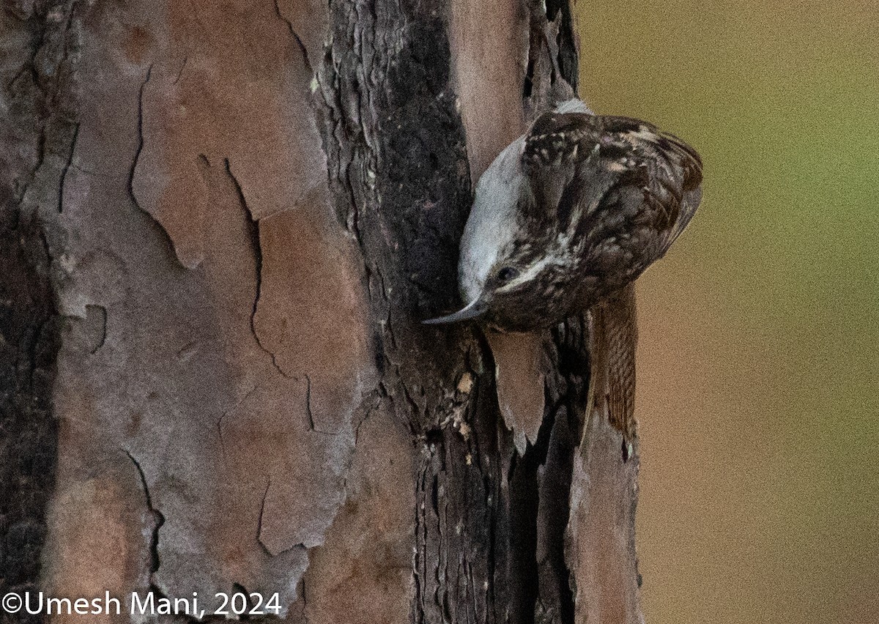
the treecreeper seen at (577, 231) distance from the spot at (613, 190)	1.7 cm
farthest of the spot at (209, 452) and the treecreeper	the treecreeper
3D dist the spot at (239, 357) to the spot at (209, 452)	2.0 cm
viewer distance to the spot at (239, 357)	30.6 cm
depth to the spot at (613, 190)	38.0 cm
